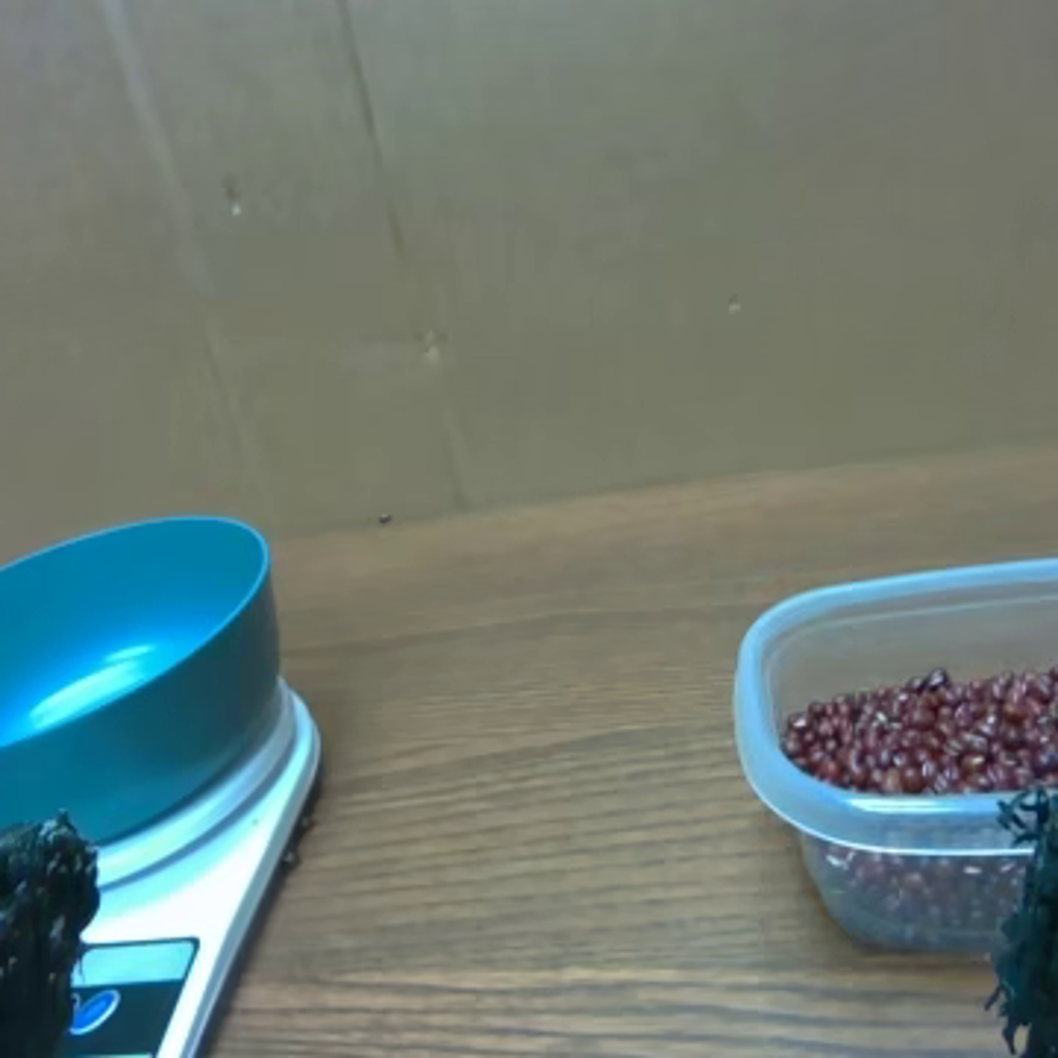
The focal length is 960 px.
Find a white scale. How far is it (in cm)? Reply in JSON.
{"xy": [189, 871], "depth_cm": 34.3}
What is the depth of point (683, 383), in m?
0.60
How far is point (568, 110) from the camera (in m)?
0.54
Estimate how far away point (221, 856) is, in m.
0.35
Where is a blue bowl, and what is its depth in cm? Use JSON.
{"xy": [57, 630], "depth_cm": 43.2}
